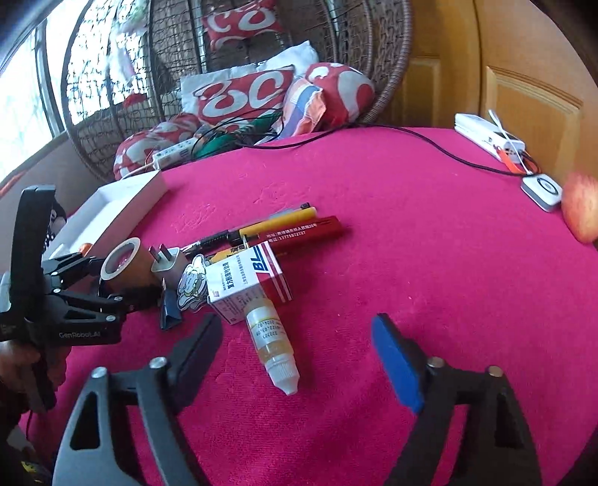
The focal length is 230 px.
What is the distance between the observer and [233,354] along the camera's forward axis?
13.6cm

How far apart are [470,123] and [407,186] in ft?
0.851

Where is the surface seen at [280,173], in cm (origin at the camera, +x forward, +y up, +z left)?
(29.2, 10.5, 2.2)

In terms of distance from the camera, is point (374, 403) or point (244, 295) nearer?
point (374, 403)

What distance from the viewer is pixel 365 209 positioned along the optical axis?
0.692 feet

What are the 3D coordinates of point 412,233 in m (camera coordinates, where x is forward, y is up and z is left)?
(0.178, 0.016, -0.098)

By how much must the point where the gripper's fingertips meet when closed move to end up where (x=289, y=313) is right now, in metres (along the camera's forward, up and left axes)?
(0.022, -0.004, 0.006)

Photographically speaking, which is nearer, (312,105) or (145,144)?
(312,105)

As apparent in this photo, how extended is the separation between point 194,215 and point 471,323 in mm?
297

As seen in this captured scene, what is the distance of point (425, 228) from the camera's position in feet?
0.586

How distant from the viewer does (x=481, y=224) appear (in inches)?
6.57

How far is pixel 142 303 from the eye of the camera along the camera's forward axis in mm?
155

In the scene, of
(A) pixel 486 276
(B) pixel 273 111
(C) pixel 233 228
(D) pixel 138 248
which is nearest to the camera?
(A) pixel 486 276

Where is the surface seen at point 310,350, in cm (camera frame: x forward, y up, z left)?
(13.1, -5.9, -0.8)

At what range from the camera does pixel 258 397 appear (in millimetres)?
114

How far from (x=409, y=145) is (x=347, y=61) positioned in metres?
0.510

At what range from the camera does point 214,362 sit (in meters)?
0.134

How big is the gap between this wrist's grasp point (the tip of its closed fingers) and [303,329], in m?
0.018

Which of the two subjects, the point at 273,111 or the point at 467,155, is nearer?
the point at 467,155

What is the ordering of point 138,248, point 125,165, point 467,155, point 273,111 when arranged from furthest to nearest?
point 273,111 → point 125,165 → point 467,155 → point 138,248

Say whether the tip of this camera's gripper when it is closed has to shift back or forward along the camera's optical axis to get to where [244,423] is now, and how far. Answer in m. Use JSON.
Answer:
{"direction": "back", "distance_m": 0.025}

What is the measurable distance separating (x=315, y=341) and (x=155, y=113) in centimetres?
96.1

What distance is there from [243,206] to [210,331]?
18.3 cm

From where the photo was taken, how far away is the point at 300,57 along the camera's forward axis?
613mm

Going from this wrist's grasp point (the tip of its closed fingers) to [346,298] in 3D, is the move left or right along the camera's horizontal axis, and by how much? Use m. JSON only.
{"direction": "right", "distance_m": 0.033}

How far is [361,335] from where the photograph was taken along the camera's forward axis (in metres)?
0.130

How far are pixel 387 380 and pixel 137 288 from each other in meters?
0.193
